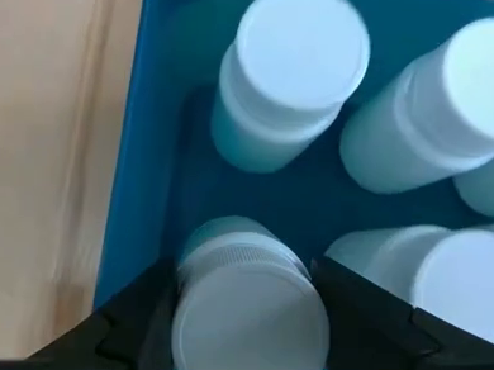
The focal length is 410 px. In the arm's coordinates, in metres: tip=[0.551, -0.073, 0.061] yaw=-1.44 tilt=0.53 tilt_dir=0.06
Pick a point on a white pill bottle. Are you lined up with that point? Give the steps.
White pill bottle: pixel (247, 326)
Going straight down, the gripper lands at: (252, 279)
Gap right in the picture ≈ -0.004 m
Gap up in the picture ≈ -0.010 m
Picture right, in the arm's axes = (cos(yaw), sin(yaw)) = (cos(-1.44), sin(-1.44)) = (0.130, -0.991)
Picture up, in the arm's axes = (-sin(yaw), cos(yaw)) = (0.991, 0.130)
Move = gap right × picture right + gap up × picture up = -0.004 × (0.130, -0.991) + (-0.010) × (0.991, 0.130) = (-0.010, 0.003) m
Goal = tip + move = (0.551, -0.073) + (-0.010, 0.003) = (0.541, -0.070) m
Length of the move = √((-0.010)² + 0.003²) = 0.010 m
Lined up (within 0.02 m)? 0.010 < 0.02, so yes
